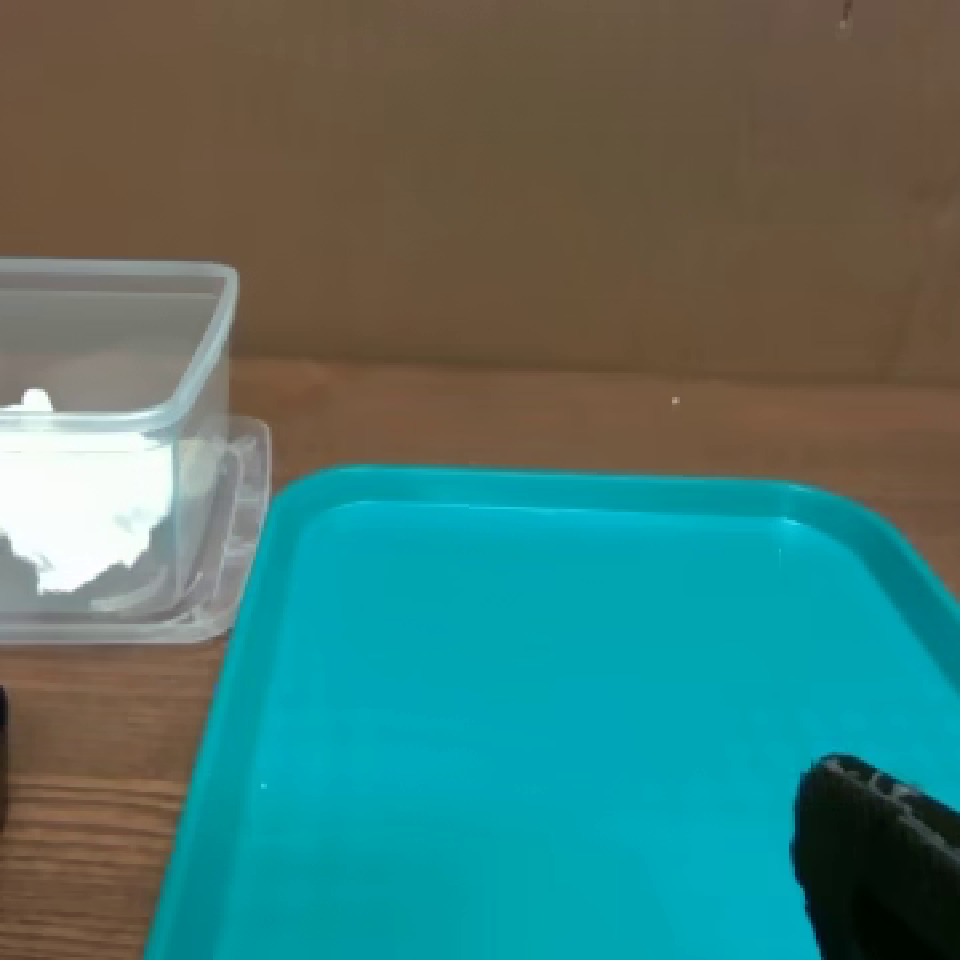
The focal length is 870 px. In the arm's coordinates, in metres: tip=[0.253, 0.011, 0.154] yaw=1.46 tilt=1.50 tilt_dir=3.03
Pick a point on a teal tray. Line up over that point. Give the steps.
Teal tray: at (558, 657)
Where the gripper would land: below the picture
Error right in the picture ≈ 0.077 m
Error up in the picture ≈ 0.208 m
Picture right, in the arm's axes = (cos(yaw), sin(yaw)) = (cos(1.46), sin(1.46)) = (0.111, 0.994)
Picture up, in the arm's axes = (-sin(yaw), cos(yaw)) = (-0.994, 0.111)
Move = error right × picture right + error up × picture up = 0.077 × (0.111, 0.994) + 0.208 × (-0.994, 0.111) = (-0.198, 0.100) m
Target = tip + move = (0.253, 0.011) + (-0.198, 0.100) = (0.055, 0.111) m
Distance to move = √((-0.198)² + 0.100²) = 0.222 m
Lined up to begin with (within 0.02 m)? 0.222 ≥ 0.02, so no
